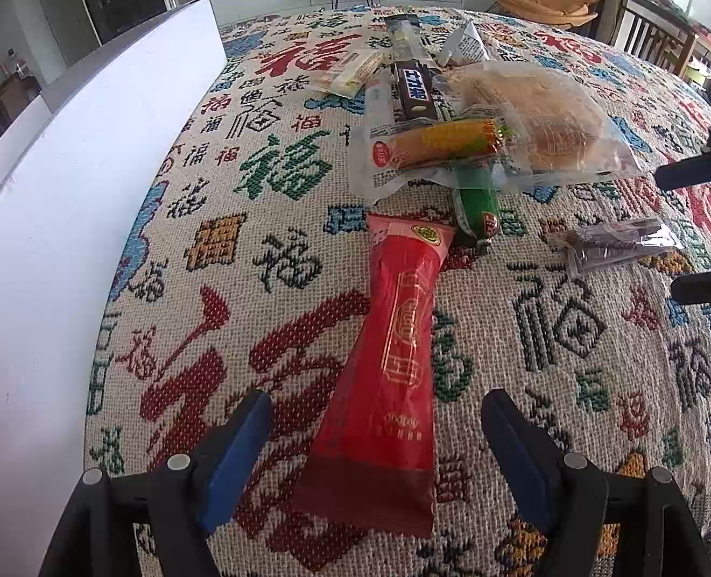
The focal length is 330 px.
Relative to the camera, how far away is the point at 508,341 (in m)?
0.133

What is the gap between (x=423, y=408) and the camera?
9.8cm

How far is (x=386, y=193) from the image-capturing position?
6.20 inches

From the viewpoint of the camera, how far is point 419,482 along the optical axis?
0.085m

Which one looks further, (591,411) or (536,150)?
(536,150)

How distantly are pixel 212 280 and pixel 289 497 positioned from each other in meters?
0.111

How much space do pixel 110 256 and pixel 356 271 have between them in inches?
6.15

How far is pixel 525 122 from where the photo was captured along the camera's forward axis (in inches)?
5.68

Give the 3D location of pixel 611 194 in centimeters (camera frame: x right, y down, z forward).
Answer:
(17.4, -6.8, 17.1)

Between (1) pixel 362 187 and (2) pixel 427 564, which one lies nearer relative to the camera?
(2) pixel 427 564

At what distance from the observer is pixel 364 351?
0.105 meters

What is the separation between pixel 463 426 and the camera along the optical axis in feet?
0.386

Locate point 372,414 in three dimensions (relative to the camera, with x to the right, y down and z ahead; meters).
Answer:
(0.005, 0.037, 0.093)

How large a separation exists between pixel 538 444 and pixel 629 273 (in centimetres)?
14.1

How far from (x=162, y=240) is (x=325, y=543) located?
7.34 inches

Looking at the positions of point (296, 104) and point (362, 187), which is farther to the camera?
point (296, 104)

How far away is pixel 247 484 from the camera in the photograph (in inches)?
4.43

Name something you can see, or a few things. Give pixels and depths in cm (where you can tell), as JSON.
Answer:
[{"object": "red snack packet", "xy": [395, 362], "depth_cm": 10.2}, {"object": "patterned cloth", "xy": [274, 270], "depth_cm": 16.1}, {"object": "corn-cob pack", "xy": [435, 144], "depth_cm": 14.8}, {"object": "white board", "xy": [75, 206]}, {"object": "dark chocolate bar", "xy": [416, 87], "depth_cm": 20.3}, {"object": "small brown wrapped bar", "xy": [618, 243], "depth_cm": 13.3}]
